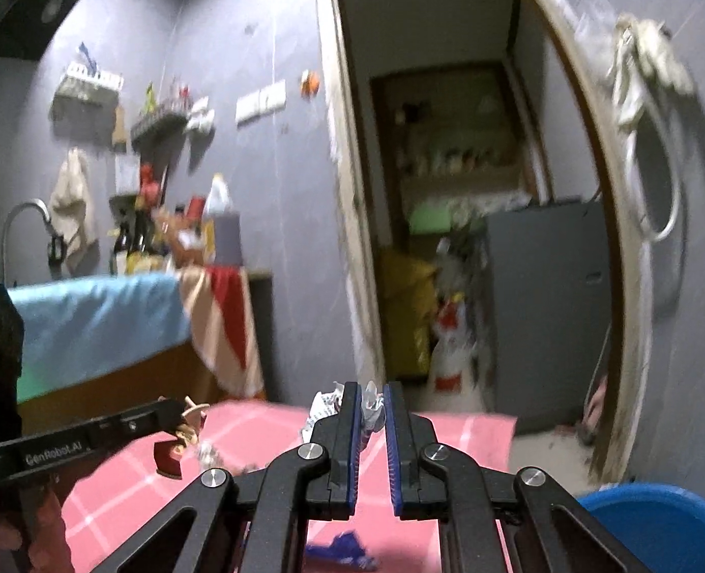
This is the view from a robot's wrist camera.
Operator: what is distance of pixel (119,460) to the camera
Robot: Around 0.28 metres.
Operator: Please tell me the depth of pixel (451,298) as seen from the camera.
Robot: Around 1.65 metres.
Operator: Pixel (349,408) and pixel (407,210): which of them is farther from the lens?
Robot: Pixel (407,210).
